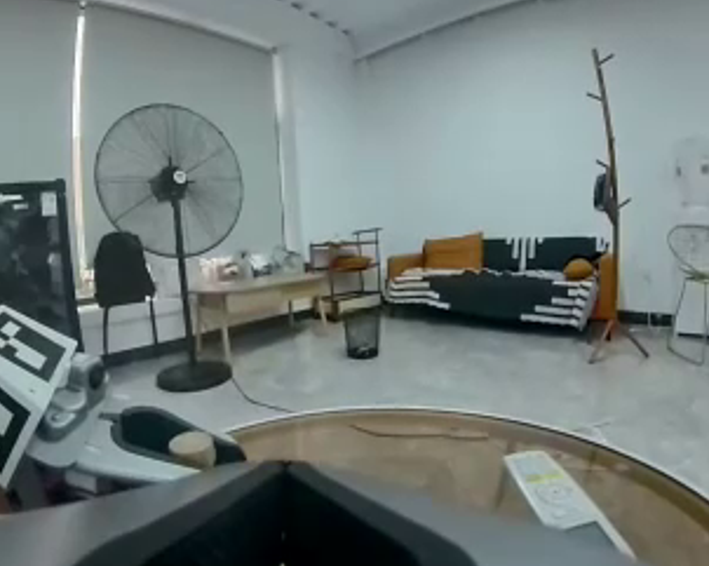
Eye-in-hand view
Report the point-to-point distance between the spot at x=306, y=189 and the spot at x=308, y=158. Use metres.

0.29

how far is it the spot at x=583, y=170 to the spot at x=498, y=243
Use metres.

0.91

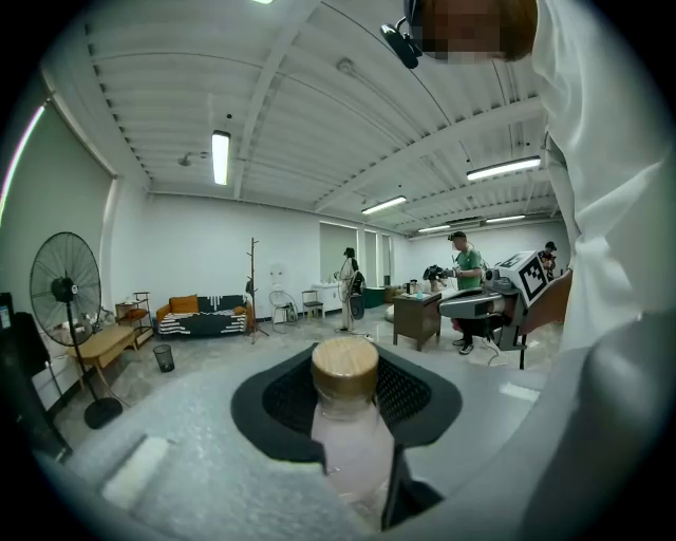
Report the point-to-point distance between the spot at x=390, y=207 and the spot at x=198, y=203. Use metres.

4.73

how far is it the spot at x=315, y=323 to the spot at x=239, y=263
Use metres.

2.11

